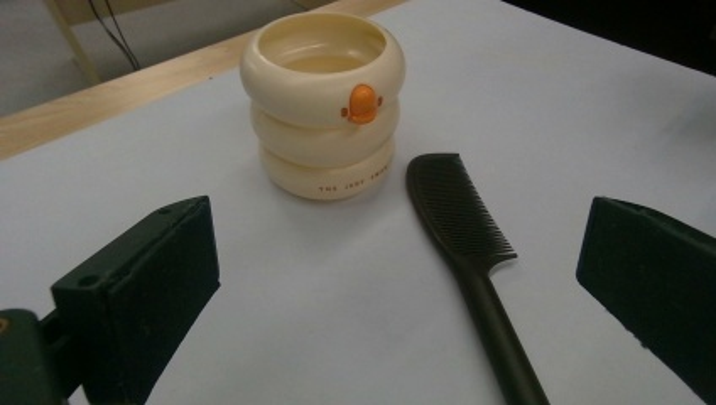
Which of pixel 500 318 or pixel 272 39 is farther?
pixel 272 39

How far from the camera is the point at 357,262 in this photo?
0.234 metres

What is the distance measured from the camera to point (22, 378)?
45 mm

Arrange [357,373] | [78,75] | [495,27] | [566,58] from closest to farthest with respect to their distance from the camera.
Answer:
[357,373], [566,58], [495,27], [78,75]

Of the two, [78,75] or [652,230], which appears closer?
[652,230]

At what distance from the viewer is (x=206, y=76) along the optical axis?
0.393 m

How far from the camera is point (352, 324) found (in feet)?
0.683

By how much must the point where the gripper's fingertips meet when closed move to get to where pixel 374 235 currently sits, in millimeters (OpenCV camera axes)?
(1, 16, 135)

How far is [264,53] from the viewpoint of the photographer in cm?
22.6

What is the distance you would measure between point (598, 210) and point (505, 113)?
0.279 m

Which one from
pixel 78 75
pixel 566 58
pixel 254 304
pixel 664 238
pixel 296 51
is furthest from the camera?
pixel 78 75

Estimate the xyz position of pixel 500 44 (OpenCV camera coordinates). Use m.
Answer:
(0.168, -0.183, 0.423)

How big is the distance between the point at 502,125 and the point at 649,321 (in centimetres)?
27.9

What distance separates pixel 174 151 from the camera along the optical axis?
29.8cm

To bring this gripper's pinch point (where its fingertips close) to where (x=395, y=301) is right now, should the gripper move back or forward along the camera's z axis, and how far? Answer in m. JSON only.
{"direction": "forward", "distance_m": 0.105}

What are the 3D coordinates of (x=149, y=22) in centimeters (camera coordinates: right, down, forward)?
(-97.8, -84.7, 171.5)

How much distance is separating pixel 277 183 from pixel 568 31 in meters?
0.418

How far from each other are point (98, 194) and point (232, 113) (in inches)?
4.91

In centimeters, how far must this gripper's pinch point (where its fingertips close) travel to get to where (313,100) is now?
11.1

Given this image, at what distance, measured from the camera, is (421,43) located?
1.389ft

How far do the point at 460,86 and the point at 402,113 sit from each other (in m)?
0.077

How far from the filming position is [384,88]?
0.206 m

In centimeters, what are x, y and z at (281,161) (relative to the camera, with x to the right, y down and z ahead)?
(-5.0, -2.7, 24.6)

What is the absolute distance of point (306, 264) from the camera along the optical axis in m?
0.233

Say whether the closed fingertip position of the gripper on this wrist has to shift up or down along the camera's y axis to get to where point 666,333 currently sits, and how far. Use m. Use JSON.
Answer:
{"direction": "down", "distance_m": 0.019}

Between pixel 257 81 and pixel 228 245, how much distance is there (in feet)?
0.349

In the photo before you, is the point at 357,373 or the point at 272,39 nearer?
the point at 357,373
